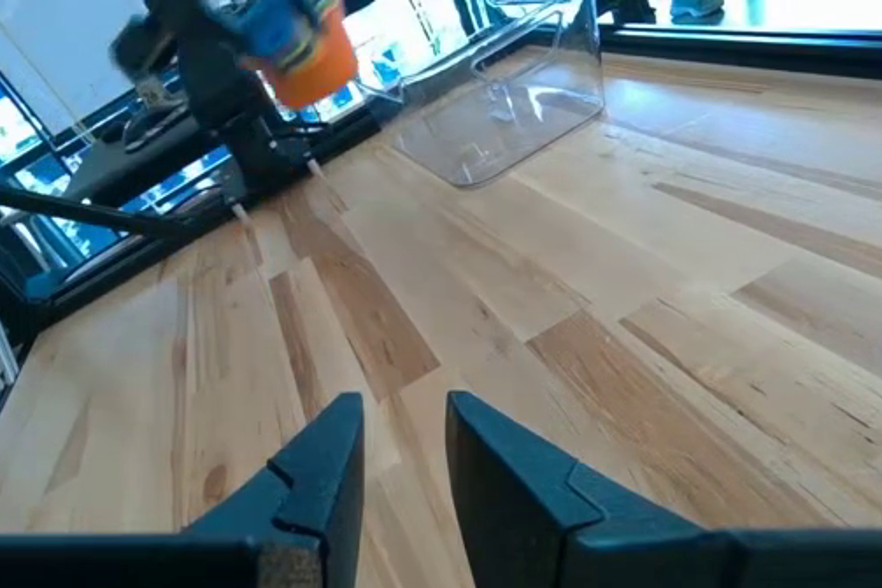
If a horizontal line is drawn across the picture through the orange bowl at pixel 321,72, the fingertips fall below it.
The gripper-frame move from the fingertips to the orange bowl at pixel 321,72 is 3.7 cm left, 7.7 cm up and 32.7 cm forward.
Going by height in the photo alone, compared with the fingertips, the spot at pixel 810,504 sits lower.
